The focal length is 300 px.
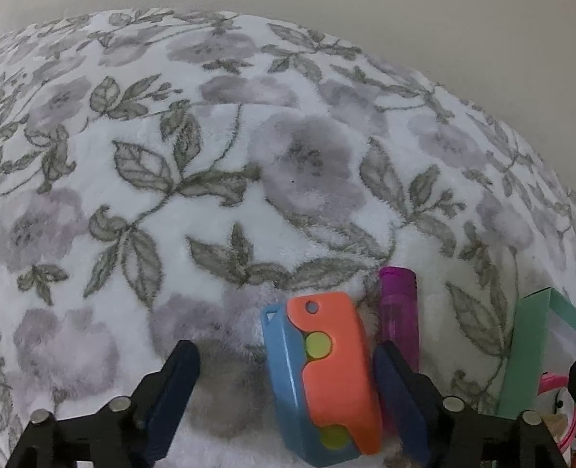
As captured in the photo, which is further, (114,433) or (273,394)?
(273,394)

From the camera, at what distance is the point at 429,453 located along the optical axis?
5.5 centimetres

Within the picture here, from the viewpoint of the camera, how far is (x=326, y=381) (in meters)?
0.100

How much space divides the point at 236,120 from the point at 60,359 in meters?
0.164

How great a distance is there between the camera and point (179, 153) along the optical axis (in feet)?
0.520

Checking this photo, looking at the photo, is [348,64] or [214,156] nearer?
[214,156]

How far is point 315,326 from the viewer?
0.359ft

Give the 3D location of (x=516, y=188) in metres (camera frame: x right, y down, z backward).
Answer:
(0.205, -0.048, -0.207)

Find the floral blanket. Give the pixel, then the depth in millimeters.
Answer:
(101, 207), 138 millimeters

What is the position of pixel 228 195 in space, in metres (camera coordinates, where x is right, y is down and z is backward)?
(-0.031, -0.020, -0.151)

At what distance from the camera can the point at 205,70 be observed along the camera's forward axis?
19.9 cm

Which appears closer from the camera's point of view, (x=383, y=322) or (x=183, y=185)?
(x=383, y=322)

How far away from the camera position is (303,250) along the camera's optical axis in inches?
5.69

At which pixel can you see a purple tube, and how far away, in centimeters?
(397, 318), 12.8 centimeters

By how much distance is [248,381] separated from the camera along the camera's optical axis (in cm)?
11.4

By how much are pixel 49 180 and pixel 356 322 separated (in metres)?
0.192

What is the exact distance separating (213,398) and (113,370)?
0.156ft

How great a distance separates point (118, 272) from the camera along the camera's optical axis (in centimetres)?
12.4
